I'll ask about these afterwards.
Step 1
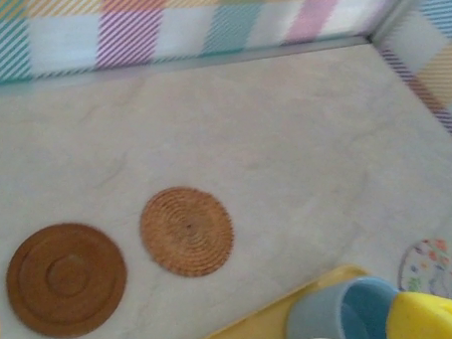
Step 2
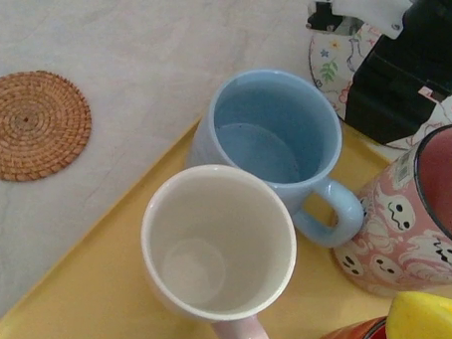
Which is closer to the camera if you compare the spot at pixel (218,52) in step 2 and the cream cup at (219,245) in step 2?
The cream cup at (219,245) in step 2 is the nearer one.
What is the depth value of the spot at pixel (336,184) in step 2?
The spot at pixel (336,184) in step 2 sits about 0.262 metres away.
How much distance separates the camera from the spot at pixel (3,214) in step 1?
Depth: 0.372 metres.
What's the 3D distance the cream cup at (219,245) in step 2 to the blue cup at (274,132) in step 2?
~0.112 metres
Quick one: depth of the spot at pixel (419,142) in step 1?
0.680 metres from the camera.
